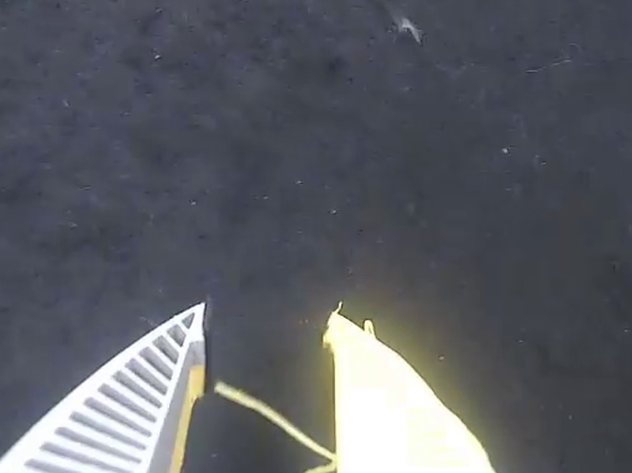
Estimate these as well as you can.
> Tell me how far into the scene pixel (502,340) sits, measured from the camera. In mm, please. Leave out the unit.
194
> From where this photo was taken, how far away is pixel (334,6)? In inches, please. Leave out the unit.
8.9
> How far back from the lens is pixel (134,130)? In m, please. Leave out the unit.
0.183
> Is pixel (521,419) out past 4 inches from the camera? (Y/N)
Y
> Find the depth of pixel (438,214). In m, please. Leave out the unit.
0.204
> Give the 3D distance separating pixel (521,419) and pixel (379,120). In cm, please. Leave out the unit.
11.3
